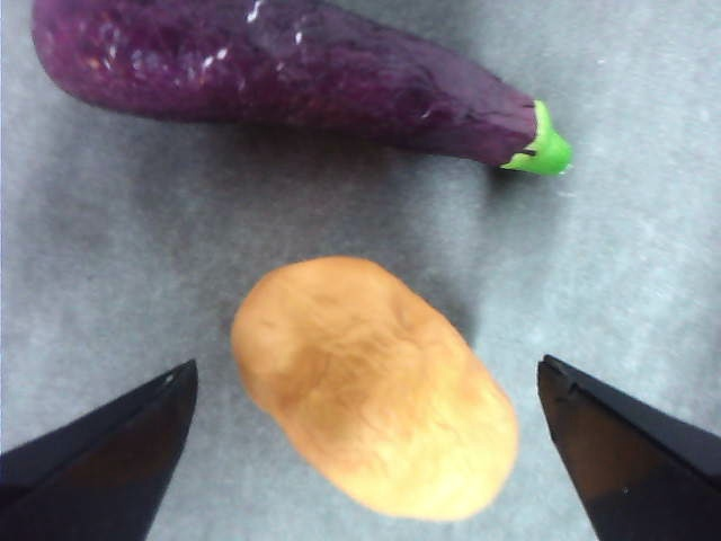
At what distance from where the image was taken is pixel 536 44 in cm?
20.3

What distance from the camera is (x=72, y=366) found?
15.8cm

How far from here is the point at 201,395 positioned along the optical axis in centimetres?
17.1

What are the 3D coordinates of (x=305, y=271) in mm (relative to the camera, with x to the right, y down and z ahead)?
(-17, 0, 136)

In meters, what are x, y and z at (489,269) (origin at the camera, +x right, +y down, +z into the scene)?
(0.048, -0.001, 0.203)

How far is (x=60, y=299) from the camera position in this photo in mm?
155

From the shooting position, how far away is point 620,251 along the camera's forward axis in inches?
8.81

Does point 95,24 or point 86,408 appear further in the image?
point 86,408

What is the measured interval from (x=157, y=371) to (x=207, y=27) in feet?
0.342

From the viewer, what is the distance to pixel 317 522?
0.615 feet

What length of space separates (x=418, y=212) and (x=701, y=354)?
161 millimetres

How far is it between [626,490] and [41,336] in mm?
159

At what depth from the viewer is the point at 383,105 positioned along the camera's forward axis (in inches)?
5.93

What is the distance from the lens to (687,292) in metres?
0.238

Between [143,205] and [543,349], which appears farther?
[543,349]

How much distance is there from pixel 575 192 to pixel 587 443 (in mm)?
132

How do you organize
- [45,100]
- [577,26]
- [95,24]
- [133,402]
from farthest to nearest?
[577,26]
[45,100]
[95,24]
[133,402]

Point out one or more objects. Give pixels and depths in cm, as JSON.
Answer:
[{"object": "purple eggplant", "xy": [281, 74], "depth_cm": 13.6}, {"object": "potato", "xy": [377, 390], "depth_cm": 13.1}]
